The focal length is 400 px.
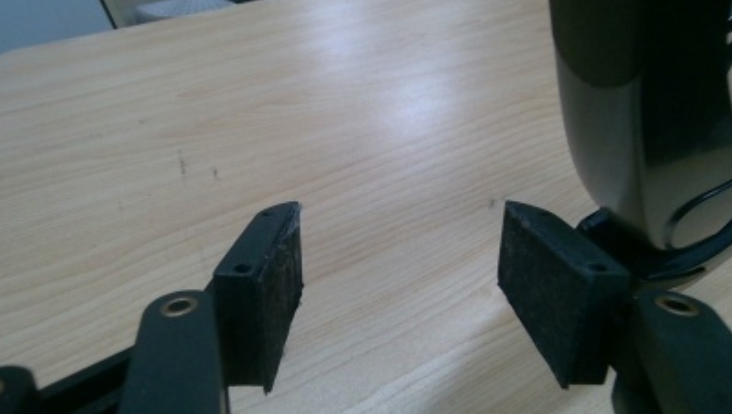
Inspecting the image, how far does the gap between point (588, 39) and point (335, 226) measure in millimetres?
175

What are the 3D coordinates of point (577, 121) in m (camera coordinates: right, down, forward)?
(0.065, -0.026, 0.122)

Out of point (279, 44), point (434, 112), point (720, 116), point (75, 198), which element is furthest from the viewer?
point (279, 44)

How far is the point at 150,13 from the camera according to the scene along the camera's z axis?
1.683 metres

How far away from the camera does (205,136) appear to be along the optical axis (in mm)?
308

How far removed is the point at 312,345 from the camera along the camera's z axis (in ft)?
0.638

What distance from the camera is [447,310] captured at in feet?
0.675

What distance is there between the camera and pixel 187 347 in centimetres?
5.7

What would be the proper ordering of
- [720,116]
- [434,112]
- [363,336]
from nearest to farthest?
1. [720,116]
2. [363,336]
3. [434,112]

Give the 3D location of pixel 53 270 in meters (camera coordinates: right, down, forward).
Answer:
(-0.180, 0.037, 0.225)

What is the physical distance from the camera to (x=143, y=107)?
1.111 ft

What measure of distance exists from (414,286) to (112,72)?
363 millimetres

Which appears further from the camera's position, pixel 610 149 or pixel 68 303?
pixel 68 303

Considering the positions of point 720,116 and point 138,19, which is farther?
point 138,19

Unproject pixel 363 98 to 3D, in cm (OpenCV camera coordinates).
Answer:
(-0.2, -9.3, 34.2)

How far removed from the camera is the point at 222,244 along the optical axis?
0.237 meters

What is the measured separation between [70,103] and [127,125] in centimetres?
7.4

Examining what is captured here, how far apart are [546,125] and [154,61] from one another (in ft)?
1.219

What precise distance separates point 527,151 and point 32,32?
54.77 inches

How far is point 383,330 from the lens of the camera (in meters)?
0.199

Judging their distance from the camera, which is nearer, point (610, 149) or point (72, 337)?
point (610, 149)

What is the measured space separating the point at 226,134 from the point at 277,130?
4.0 centimetres

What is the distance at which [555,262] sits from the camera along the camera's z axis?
0.079m
